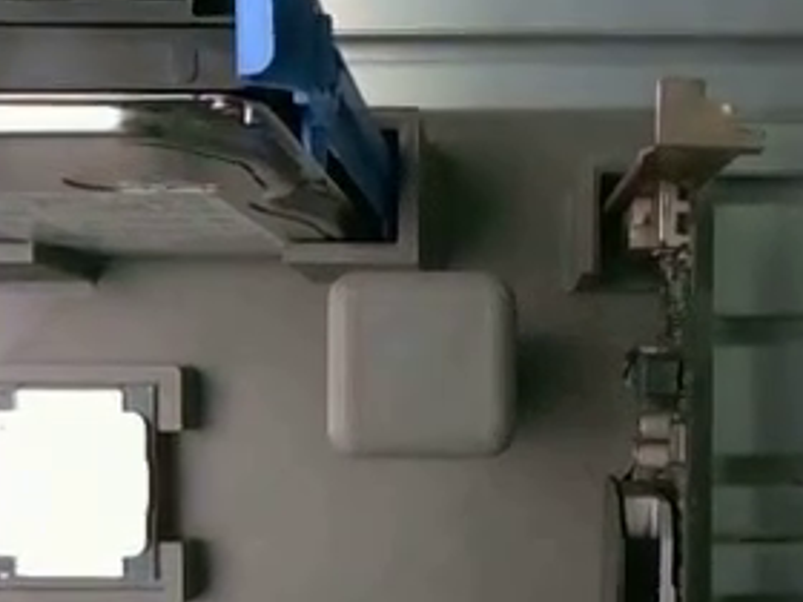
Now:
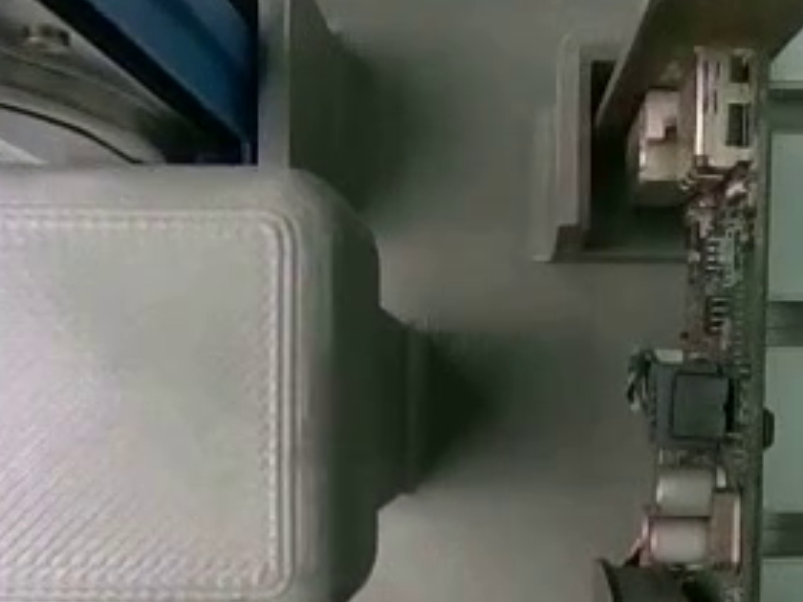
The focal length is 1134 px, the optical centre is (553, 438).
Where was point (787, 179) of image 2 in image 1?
[727, 236]
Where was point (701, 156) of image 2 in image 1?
[661, 239]
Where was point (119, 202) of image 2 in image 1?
[427, 286]
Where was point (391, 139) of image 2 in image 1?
[468, 211]
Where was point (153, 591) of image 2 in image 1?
[440, 435]
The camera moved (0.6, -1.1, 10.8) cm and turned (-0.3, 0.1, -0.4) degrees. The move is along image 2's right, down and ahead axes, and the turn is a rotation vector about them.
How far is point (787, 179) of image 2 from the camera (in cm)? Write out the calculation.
Same point in image 1: (727, 236)
Lens distortion: small
With the camera's turn undone = (727, 236) rotated by (0.3, -0.1, 0.4) degrees = (727, 231)
Disparity in x = 727 - 787 = -60 px
Pixels from centre = 727 - 553 = 174 px
Depth = (focal length * move right - pixels from centre * move ahead) / disparity = (1134 * 0.6 - 174 * 10.8) / (-60) = (680.4 - 1879.2) / (-60) = -1198.8 / (-60) = 20.0 cm
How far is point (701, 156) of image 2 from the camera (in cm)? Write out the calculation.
Same point in image 1: (661, 239)
Lens distortion: small
With the camera's turn undone = (661, 239) rotated by (0.3, -0.1, 0.4) degrees = (661, 234)
Disparity in y = 234 - 156 = 78 px
Pixels from centre = 234 - 438 = -204 px
Depth = (focal length * move down - pixels from centre * move ahead) / disparity = (1134 * (-1.1) - (-204) * 10.8) / 78 = (-1247.4 - (-2203.2)) / 78 = 955.8 / 78 = 12.3 cm
